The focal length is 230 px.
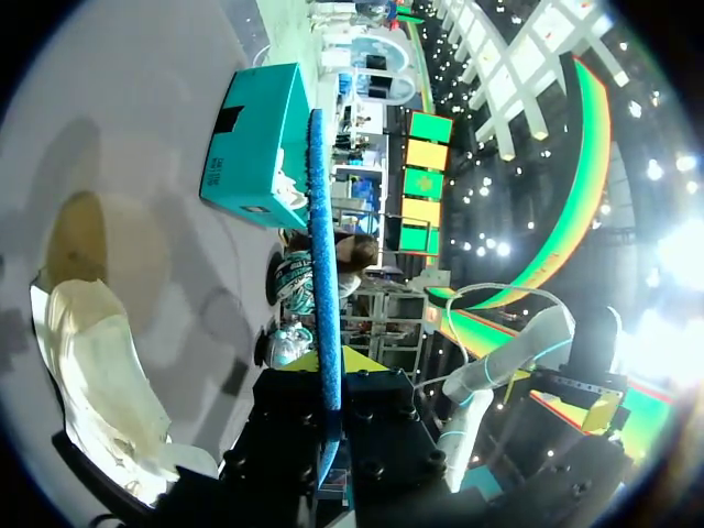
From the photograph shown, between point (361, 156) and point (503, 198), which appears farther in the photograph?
point (361, 156)

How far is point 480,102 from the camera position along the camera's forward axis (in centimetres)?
466.1

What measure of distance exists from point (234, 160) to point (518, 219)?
5710 millimetres

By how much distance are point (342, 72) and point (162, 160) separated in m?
6.040

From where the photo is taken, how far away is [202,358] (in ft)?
1.190

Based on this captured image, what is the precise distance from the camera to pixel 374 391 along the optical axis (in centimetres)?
6.6

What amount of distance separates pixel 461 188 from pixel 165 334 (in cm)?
751.1

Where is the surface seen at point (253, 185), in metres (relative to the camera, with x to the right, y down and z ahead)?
(-0.143, -0.122, 0.332)

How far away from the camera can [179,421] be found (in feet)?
0.819

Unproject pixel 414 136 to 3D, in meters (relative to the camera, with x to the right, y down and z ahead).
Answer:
(2.150, -3.920, 6.240)

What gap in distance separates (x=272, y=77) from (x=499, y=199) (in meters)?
6.105

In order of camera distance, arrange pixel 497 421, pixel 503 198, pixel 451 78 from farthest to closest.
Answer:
pixel 451 78
pixel 503 198
pixel 497 421

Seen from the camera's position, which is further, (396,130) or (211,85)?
(396,130)

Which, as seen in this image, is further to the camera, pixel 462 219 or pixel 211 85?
pixel 462 219

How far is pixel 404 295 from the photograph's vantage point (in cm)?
232.4

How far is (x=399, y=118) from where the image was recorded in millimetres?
6307

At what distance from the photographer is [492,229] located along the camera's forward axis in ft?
16.452

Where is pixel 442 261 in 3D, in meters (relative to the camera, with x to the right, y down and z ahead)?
(3.172, -0.070, 7.090)

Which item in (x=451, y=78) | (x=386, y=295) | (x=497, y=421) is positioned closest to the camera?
(x=386, y=295)

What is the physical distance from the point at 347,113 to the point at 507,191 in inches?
179.29

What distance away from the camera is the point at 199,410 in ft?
1.046

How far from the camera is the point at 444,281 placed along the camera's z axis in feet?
22.547

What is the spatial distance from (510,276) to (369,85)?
5816 mm
